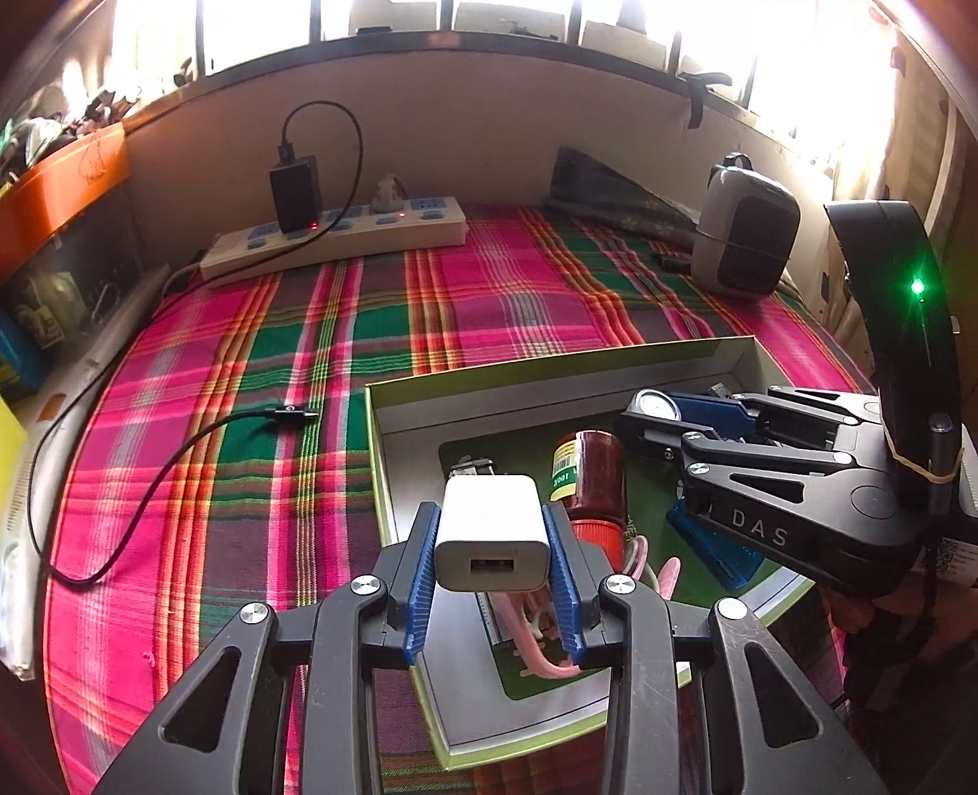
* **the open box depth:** 17.7cm.
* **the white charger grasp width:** 3.0cm.
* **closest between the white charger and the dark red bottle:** The white charger.
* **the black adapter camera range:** 25.6cm.
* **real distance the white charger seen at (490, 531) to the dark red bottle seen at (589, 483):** 5.0cm.
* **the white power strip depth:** 28.3cm.
